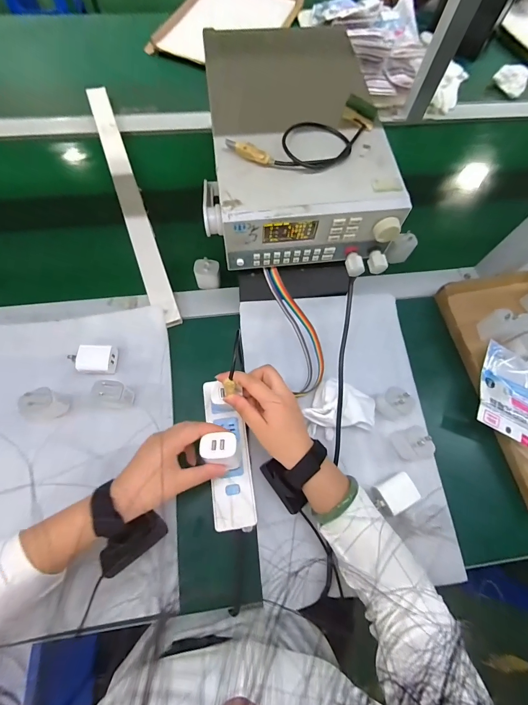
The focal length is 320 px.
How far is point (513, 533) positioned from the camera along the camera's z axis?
1.424 ft

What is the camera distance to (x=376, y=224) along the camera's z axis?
1.213 ft

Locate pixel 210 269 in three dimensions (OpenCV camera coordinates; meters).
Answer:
(-0.087, -0.135, 0.512)

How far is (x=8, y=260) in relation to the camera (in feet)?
1.813

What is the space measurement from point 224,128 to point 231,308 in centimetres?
25.4

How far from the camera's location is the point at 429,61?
2.049 feet

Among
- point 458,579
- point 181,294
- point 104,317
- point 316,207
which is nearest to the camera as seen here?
point 316,207

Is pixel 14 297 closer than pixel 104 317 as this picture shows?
No

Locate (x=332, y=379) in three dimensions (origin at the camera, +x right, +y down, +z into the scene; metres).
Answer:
(0.100, 0.040, 0.459)

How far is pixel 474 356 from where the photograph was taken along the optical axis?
0.494m

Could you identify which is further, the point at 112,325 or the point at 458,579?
the point at 112,325

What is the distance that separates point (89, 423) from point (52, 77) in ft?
3.314

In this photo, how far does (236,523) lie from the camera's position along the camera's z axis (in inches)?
15.49

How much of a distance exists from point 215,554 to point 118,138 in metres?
0.755

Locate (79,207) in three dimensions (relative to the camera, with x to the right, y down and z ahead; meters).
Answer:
(-0.361, -0.283, 0.616)

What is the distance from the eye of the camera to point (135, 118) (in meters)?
0.676

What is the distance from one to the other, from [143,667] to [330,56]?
0.799m

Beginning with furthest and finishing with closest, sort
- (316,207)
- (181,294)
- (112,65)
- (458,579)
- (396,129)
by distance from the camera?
1. (112,65)
2. (396,129)
3. (181,294)
4. (458,579)
5. (316,207)

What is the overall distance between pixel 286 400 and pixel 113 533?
23.0 cm

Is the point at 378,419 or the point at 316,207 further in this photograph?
the point at 378,419

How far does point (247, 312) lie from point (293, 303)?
0.081 m

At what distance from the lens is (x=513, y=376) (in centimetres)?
48.6

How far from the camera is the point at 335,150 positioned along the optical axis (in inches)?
14.46
